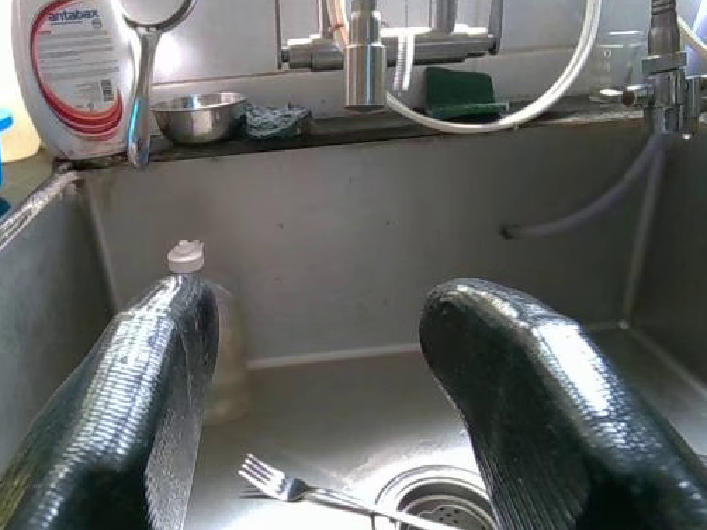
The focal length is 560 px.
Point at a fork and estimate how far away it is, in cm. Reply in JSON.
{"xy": [280, 487], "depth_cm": 44.4}
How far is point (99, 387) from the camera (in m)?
0.06
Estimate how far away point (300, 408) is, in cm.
52.3
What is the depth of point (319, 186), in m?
0.51
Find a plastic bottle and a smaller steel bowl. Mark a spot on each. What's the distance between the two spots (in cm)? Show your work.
Plastic bottle: at (75, 62), depth ≈ 44.7 cm
Smaller steel bowl: at (203, 118), depth ≈ 47.1 cm
Gap across the image ≈ 10.7 cm
Depth gap = 47.1 - 44.7 = 2.4 cm
Total distance = sqrt(gap across the image^2 + depth gap^2) = sqrt(10.7^2 + 2.4^2) = 11.0 cm
